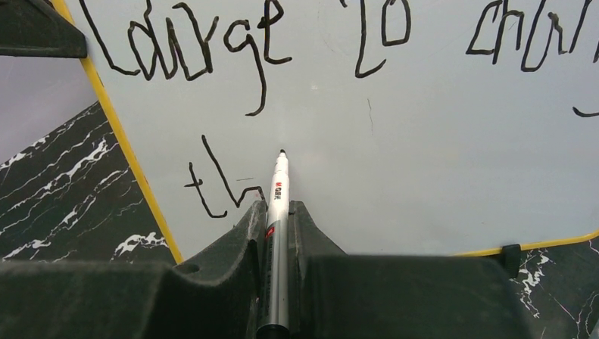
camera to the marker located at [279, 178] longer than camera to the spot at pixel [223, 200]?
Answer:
No
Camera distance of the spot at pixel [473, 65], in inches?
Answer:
About 7.4 in
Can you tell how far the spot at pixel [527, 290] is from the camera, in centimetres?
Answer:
About 27.1 cm
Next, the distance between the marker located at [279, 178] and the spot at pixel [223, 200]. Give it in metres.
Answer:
About 0.071 m
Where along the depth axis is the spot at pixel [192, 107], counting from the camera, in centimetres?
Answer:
About 19.5 cm
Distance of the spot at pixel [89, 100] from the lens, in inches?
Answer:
About 19.3 in
